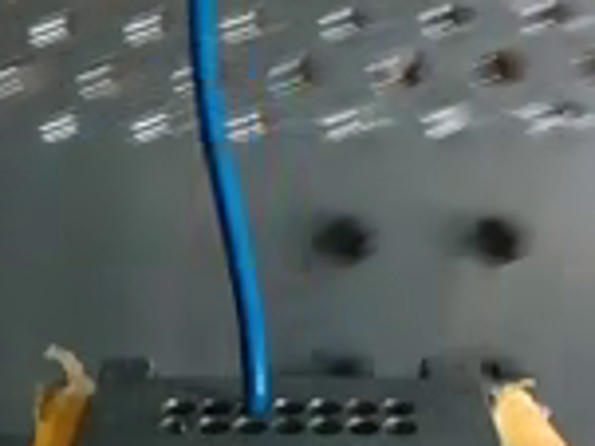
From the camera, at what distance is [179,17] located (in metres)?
0.242

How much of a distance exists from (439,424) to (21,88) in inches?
6.16

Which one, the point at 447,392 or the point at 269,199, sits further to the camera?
the point at 269,199

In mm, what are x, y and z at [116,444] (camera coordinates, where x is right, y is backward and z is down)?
(-17, -111, 21)

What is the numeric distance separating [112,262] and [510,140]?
0.086m

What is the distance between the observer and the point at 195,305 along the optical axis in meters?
0.248

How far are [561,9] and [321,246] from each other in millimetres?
66

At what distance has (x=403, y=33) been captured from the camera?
0.239 metres

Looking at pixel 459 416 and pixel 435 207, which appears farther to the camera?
pixel 435 207

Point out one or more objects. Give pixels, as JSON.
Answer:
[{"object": "blue cable", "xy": [218, 100]}]

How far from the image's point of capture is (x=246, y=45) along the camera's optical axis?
0.792ft

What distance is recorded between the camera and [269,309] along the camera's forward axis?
24.7 cm

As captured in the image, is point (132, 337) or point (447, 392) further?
point (132, 337)

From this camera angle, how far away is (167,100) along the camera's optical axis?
0.801 feet

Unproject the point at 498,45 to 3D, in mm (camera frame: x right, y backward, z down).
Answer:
(40, -237, -35)

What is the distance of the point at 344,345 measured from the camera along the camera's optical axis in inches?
9.68

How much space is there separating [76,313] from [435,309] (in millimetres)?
76

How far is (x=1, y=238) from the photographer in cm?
25.0
